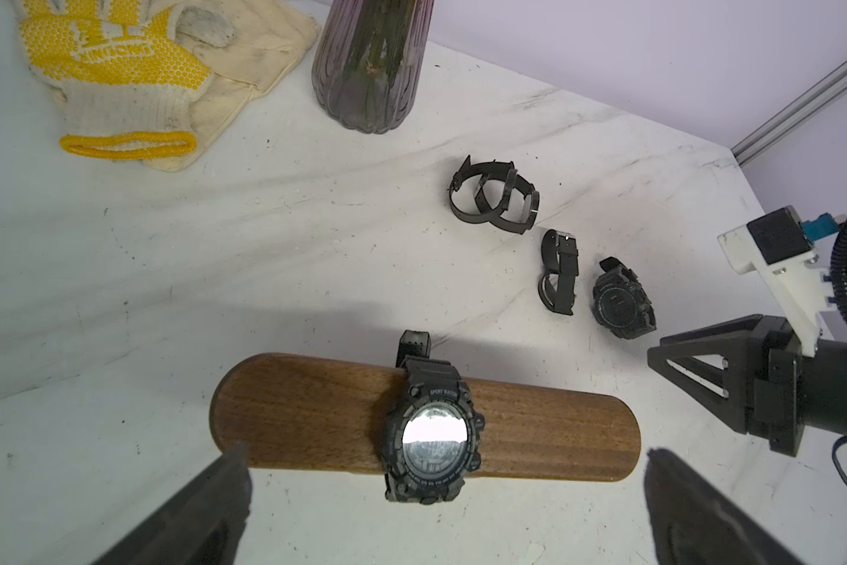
Compute the lateral displacement of the black sport watch at (432, 440) from the center of the fingertips.
left by 10 mm
Which way should the end effector shift to line up with the wooden stand at (306, 408), left or right?
left
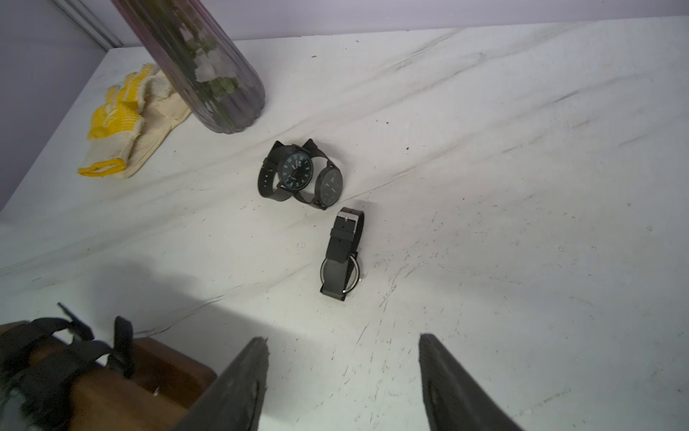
Compute the lateral displacement of the watch at (288, 162) from the center of the fingertips.
left by 55 mm
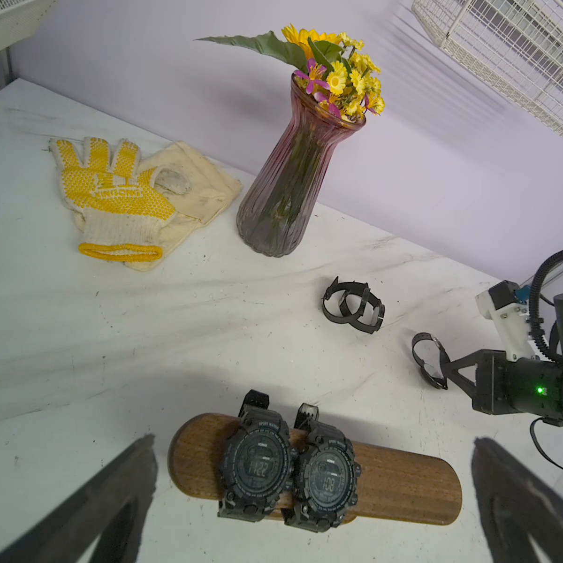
Compute the lateral displacement of the wooden stand at (407, 487) from the center of the fingertips.
right by 77 mm
